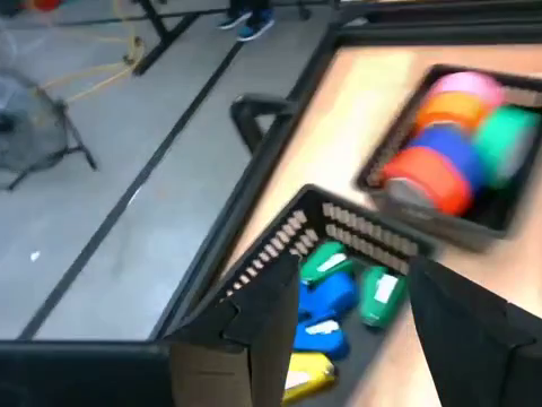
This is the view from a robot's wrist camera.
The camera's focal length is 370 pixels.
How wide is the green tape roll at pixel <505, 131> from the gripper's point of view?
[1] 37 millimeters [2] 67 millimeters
1
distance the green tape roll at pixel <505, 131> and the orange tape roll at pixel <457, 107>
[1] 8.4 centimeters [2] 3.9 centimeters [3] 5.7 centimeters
2
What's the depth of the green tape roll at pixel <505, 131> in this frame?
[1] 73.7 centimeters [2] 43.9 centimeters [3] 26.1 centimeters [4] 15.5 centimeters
3
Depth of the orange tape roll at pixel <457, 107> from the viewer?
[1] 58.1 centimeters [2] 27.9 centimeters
2
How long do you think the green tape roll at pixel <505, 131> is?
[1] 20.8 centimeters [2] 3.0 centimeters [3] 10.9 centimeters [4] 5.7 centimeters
4
